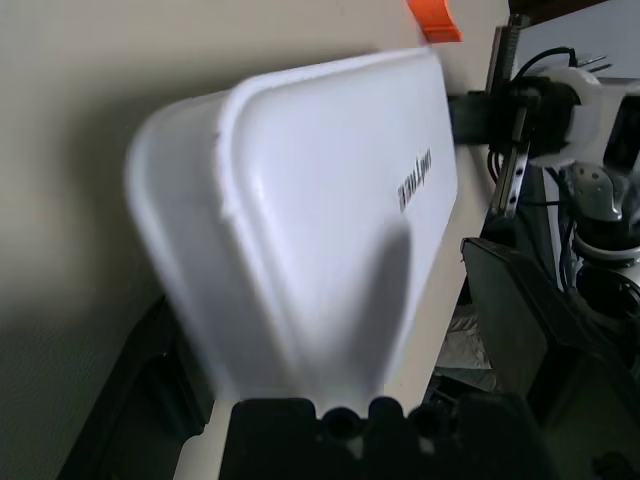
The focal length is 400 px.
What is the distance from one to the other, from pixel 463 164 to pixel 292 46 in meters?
0.250

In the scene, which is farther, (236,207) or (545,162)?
(545,162)

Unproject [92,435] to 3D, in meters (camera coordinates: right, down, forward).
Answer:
(-0.038, 0.032, 0.065)

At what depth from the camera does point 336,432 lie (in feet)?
0.222

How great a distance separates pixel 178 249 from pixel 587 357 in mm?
78

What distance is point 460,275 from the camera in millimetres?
358

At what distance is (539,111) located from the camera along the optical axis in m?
0.286

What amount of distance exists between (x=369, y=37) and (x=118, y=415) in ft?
0.756

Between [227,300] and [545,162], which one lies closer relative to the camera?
[227,300]

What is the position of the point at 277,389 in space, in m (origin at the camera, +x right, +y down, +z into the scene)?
(-0.009, 0.031, 0.084)

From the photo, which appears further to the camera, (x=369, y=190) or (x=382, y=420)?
(x=369, y=190)

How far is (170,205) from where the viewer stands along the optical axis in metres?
0.073

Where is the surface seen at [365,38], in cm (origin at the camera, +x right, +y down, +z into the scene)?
(2.5, -11.7, 22.6)

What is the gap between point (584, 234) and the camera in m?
0.434

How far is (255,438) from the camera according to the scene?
0.063 m

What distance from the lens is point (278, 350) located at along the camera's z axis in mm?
79

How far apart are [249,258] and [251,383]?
1.23 inches

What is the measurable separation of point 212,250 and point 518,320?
69mm

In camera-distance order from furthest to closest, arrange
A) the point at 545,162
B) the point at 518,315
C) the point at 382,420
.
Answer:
the point at 545,162 → the point at 518,315 → the point at 382,420

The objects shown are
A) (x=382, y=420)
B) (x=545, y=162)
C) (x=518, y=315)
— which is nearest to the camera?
(x=382, y=420)

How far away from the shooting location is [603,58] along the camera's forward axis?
177.8 centimetres

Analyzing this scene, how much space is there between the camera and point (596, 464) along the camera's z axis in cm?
6.6

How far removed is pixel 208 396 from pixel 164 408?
0.012 meters
